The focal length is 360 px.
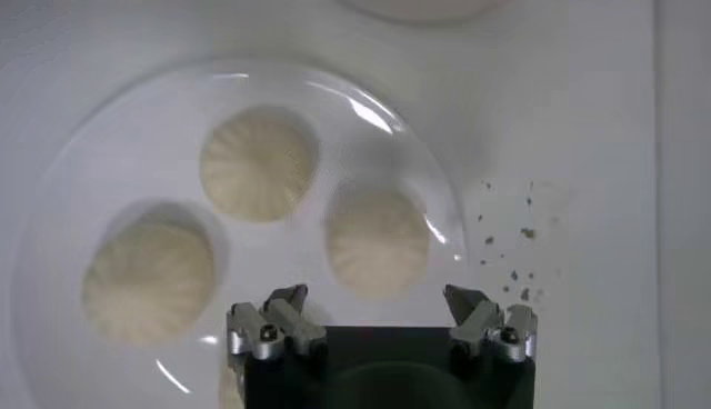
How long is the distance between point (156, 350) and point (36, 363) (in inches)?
2.67

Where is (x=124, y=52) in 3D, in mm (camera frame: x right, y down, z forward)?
(-181, -118, 277)

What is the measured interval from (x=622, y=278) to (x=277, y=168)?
0.341 meters

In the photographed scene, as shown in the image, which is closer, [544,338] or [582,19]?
[544,338]

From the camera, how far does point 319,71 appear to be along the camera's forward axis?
0.280m

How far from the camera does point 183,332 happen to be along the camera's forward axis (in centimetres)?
26.9

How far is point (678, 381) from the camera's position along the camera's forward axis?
337mm

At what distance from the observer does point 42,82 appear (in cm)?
26.5

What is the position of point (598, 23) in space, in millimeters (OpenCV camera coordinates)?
(242, -185, 366)

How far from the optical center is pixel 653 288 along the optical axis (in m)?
0.356

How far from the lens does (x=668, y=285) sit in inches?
13.88

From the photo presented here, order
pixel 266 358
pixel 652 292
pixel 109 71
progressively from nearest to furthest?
1. pixel 266 358
2. pixel 109 71
3. pixel 652 292

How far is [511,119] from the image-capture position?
1.112 ft

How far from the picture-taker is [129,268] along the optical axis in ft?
0.853

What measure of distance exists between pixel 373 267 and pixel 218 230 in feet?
0.413

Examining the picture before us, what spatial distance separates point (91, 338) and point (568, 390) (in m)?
0.396

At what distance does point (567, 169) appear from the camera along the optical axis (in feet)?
1.137

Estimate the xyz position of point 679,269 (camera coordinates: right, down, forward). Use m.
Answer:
(0.306, 0.061, 0.346)

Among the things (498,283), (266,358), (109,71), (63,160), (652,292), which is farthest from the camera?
(652,292)

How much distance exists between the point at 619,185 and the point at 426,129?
0.678 feet

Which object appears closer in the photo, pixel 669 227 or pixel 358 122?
pixel 358 122

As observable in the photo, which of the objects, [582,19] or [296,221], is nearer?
[296,221]

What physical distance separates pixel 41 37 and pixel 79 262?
0.169 meters
